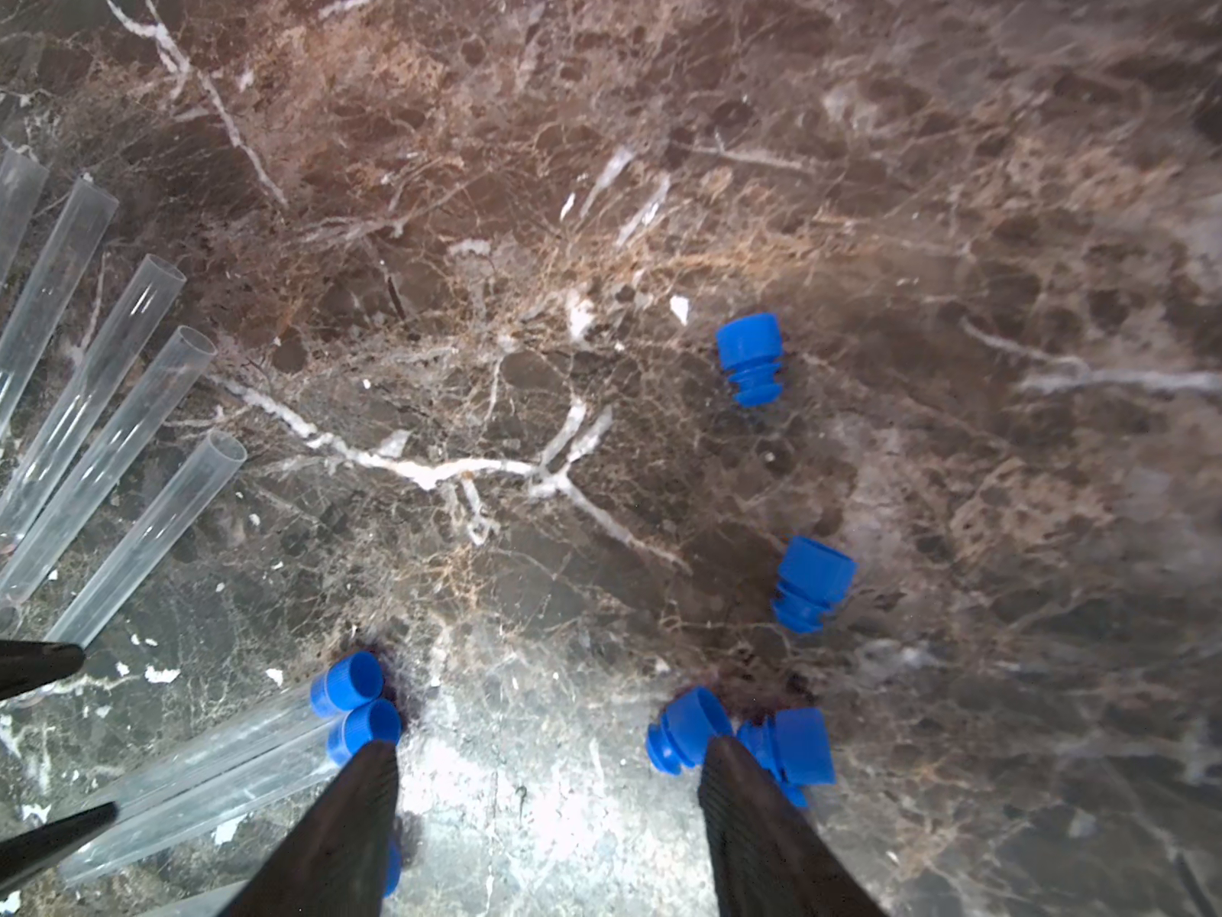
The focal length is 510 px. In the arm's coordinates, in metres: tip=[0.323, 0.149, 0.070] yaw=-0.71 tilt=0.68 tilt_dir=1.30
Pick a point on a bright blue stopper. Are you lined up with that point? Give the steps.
Bright blue stopper: pixel (693, 720)
Spot straight below the gripper: (608, 688)
Error right in the image: about 0.025 m
Error up in the image: about -0.001 m
Image right, in the arm's axes = (cos(yaw), sin(yaw)) = (cos(-0.71), sin(-0.71)) = (0.758, -0.652)
Image up, in the arm's axes = (-sin(yaw), cos(yaw)) = (0.652, 0.758)
Move = error right * image right + error up * image up = 0.025 * (0.758, -0.652) + (-0.001) * (0.652, 0.758) = (0.018, -0.017) m
New position = tip + move = (0.323, 0.149) + (0.018, -0.017) = (0.341, 0.132) m
Length of the move = sqrt(0.018^2 + (-0.017)^2) = 0.025 m
Lined up (within 0.02 m)? 0.025 >= 0.02, so no
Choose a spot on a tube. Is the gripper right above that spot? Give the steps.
Tube: pixel (87, 212)
Spot straight below the gripper: (608, 688)
Error right in the image: about -0.243 m
Error up in the image: about 0.181 m
Image right, in the arm's axes = (cos(yaw), sin(yaw)) = (cos(-0.71), sin(-0.71)) = (0.758, -0.652)
Image up, in the arm's axes = (-sin(yaw), cos(yaw)) = (0.652, 0.758)
Move = error right * image right + error up * image up = -0.243 * (0.758, -0.652) + 0.181 * (0.652, 0.758) = (-0.066, 0.296) m
New position = tip + move = (0.323, 0.149) + (-0.066, 0.296) = (0.257, 0.445) m
Length of the move = sqrt((-0.066)^2 + 0.296^2) = 0.303 m
Lined up (within 0.02 m)? 0.303 >= 0.02, so no
